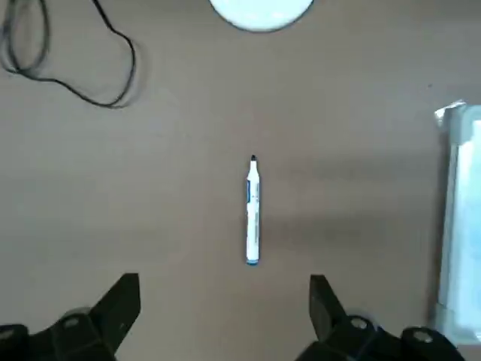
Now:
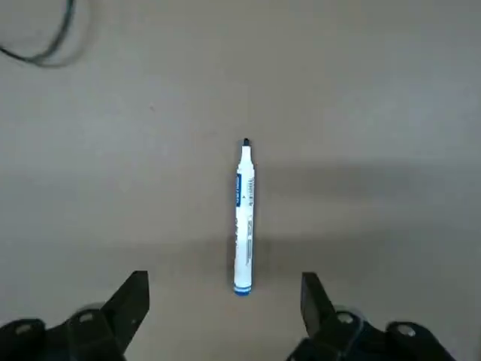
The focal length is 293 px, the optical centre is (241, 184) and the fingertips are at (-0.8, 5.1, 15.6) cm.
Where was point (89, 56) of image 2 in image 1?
[143, 100]
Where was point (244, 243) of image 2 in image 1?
[253, 229]
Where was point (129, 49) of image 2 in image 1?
[171, 94]
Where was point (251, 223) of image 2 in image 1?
[258, 214]
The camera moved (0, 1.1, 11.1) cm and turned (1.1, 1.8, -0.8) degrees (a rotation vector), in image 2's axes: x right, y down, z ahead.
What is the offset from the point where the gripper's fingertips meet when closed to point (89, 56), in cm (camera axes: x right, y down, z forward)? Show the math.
Match in image 1: (143, 100)
Lens distortion: small
With the camera's turn undone = (143, 100) rotated by (-1.1, -1.8, 0.8) degrees = (134, 104)
Disparity in y = 104 - 56 = 48 px
Pixels from centre = 104 - 184 = -80 px
Depth = (focal length * move down - pixels from centre * move ahead) / disparity = (293 * 1.1 - (-80) * 11.1) / 48 = (322.3 - (-888)) / 48 = 1210.3 / 48 = 25.2 cm
Right of the camera ~ -13.2 cm
Down from the camera ~ -11.1 cm
Offset = (right, down, depth) - fingertips = (-13.2, -11.1, 25.2) - (-0.8, 5.1, 15.6) = (-12.4, -16.2, 9.6) cm
Between the fingers? no
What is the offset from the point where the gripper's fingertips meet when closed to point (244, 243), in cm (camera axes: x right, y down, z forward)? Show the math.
Match in image 1: (253, 229)
Lens distortion: small
With the camera's turn undone = (253, 229) rotated by (-1.1, -1.8, 0.8) degrees = (243, 235)
Disparity in y = 235 - 243 = -8 px, too small to triangulate
Depth by eye ~ 25.8 cm
Right of the camera = (x - centre x) * depth / focal length = (244 - 241) * 25.8 / 293 = 0.3 cm
Down from the camera = (y - centre y) * depth / focal length = (243 - 184) * 25.8 / 293 = 5.2 cm
Offset = (right, down, depth) - fingertips = (0.3, 5.2, 25.8) - (-0.8, 5.1, 15.6) = (1.1, 0.1, 10.2) cm
Between the fingers? no
